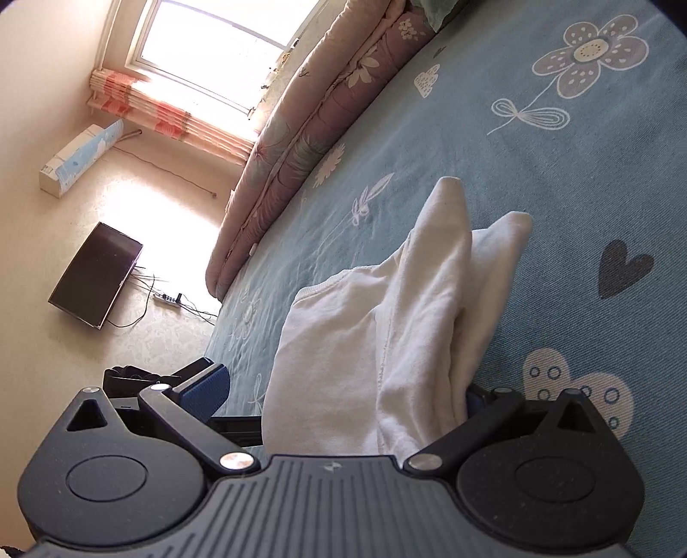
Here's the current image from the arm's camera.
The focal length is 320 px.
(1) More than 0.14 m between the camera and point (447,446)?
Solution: no
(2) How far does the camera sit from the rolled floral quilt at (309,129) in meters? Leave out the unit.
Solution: 0.90
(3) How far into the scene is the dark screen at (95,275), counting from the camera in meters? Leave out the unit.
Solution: 1.70
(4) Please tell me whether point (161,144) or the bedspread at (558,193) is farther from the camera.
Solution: point (161,144)
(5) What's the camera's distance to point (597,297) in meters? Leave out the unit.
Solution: 0.14
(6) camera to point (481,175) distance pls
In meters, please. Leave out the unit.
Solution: 0.28
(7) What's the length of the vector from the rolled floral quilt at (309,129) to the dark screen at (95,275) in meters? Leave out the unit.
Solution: 1.75
